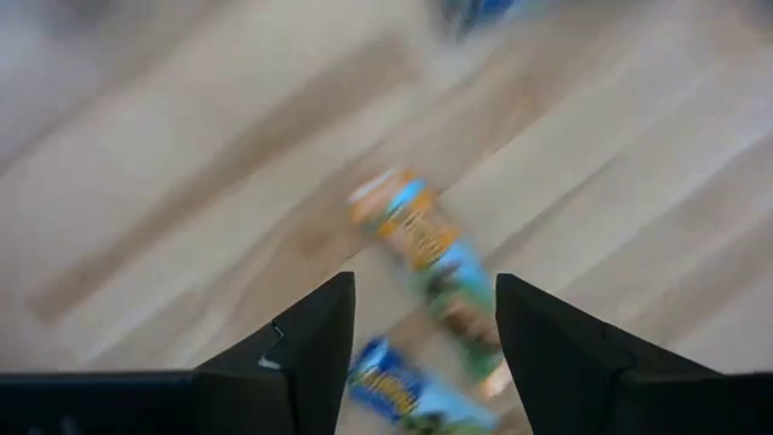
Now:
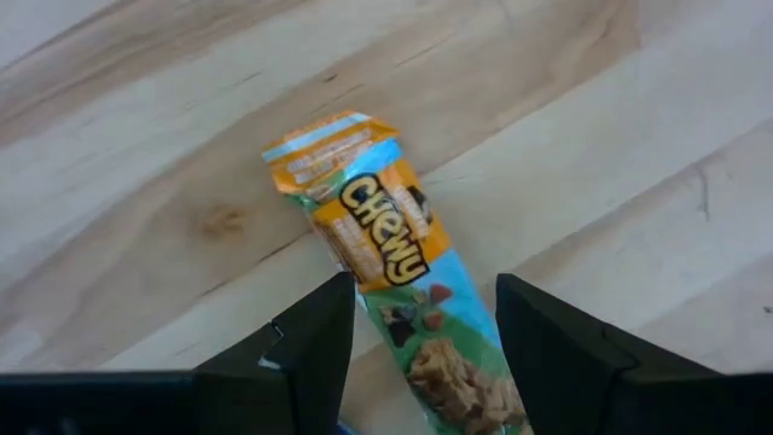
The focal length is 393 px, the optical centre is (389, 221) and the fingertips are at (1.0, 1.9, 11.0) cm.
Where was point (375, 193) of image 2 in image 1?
[410, 214]
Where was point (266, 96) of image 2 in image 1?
[341, 162]
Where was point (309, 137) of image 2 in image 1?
[371, 185]
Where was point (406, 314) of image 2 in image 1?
[433, 282]
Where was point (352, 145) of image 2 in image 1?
[393, 187]
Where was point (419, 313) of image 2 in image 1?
[441, 280]
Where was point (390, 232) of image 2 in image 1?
[420, 235]
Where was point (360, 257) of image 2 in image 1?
[404, 253]
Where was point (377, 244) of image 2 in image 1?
[413, 243]
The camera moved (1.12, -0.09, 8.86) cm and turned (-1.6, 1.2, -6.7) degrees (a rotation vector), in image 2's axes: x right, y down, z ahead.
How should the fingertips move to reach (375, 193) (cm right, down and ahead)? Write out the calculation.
Same point in image 1: (410, 214)
Lens distortion: small
Without the rotation = (410, 214) rotated by (1.6, -1.2, 6.7) degrees = (403, 205)
Shift in x = 403 - 375 = 28 px
Pixels from centre = 403 - 389 = 14 px
Depth = (focal length · move right - pixels from centre · move ahead) / shift = (393 · 1.12 - 14 · 8.86) / 28 = (440.16 - 124.04) / 28 = 316.12 / 28 = 11.3 cm
Right of the camera = (x - centre x) · depth / focal length = (375 - 389) · 11.3 / 393 = -0.4 cm
Down from the camera = (y - centre y) · depth / focal length = (193 - 221) · 11.3 / 393 = -0.8 cm
Offset = (right, down, depth) - fingertips = (-0.4, -0.8, 11.3) - (1.0, 1.9, 11.0) = (-1.4, -2.7, 0.3) cm
Between the fingers? no
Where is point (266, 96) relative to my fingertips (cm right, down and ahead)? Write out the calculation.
Same point in image 1: (341, 162)
Lens distortion: small
Without the rotation = (341, 162) rotated by (1.6, -1.2, 6.7) degrees = (340, 145)
Shift in x = 340 - 266 = 74 px
Pixels from centre = 340 - 389 = -49 px
Depth = (focal length · move right - pixels from centre · move ahead) / shift = (393 · 1.12 - (-49) · 8.86) / 74 = (440.16 - (-434.14)) / 74 = 874.3 / 74 = 11.8 cm
Right of the camera = (x - centre x) · depth / focal length = (266 - 389) · 11.8 / 393 = -3.7 cm
Down from the camera = (y - centre y) · depth / focal length = (96 - 221) · 11.8 / 393 = -3.8 cm
Offset = (right, down, depth) - fingertips = (-3.7, -3.8, 11.8) - (1.0, 1.9, 11.0) = (-4.7, -5.7, 0.8) cm
Between the fingers? no
